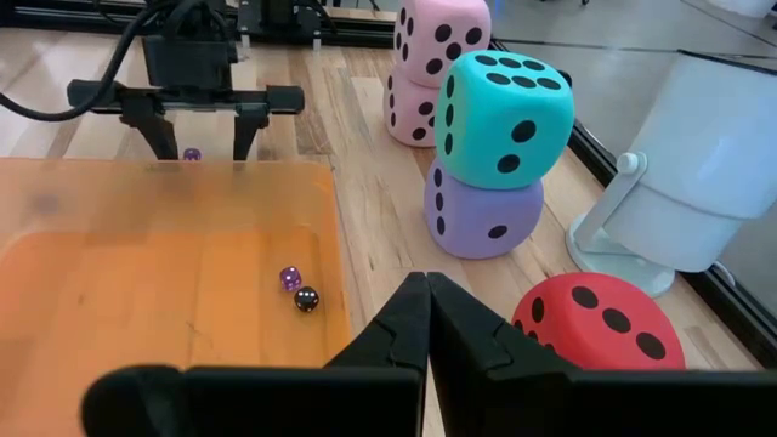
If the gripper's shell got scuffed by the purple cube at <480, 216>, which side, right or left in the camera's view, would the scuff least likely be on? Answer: Left.
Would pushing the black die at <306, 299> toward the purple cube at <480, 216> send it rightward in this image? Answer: Yes.
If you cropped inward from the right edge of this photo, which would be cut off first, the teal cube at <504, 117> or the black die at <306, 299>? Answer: The teal cube.
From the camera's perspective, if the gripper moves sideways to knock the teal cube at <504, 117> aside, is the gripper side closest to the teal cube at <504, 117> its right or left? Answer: Right.
